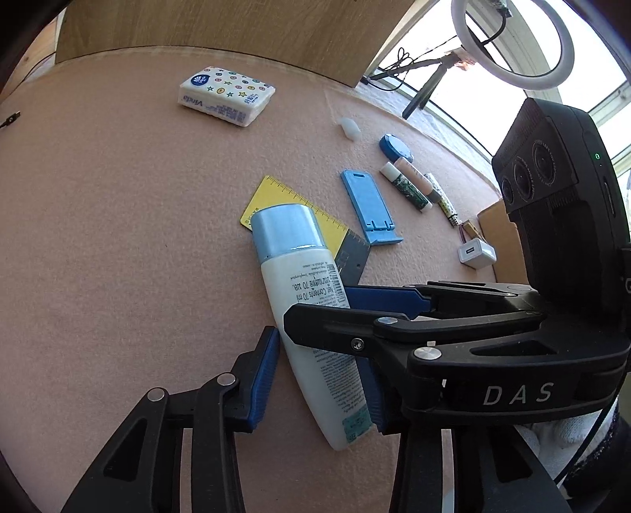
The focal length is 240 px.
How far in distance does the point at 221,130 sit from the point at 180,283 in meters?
0.134

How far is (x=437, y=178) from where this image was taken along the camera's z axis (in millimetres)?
323

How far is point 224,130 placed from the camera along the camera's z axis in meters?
0.170

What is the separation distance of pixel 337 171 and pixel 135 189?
0.170 metres

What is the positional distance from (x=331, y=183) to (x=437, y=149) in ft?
1.073

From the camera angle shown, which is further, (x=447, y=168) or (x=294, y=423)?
(x=447, y=168)

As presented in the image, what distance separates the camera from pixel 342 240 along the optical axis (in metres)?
0.181

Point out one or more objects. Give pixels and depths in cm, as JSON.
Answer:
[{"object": "tissue pack", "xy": [227, 95], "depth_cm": 15.1}, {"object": "white charger", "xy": [476, 255], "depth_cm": 24.3}]

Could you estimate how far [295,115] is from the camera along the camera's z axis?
0.719ft

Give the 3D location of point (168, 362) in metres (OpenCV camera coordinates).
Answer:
(-0.076, 0.048, 0.101)

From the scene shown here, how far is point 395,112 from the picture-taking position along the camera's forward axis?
0.373m

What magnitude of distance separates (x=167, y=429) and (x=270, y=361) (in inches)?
2.12

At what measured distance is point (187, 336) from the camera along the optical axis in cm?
11.1

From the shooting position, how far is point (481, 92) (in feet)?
1.503

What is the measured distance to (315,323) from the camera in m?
0.099

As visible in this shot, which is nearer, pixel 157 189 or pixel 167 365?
pixel 167 365

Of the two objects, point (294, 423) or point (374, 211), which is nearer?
point (294, 423)

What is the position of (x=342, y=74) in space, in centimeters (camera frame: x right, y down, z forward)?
(4.2, -32.2, 30.5)
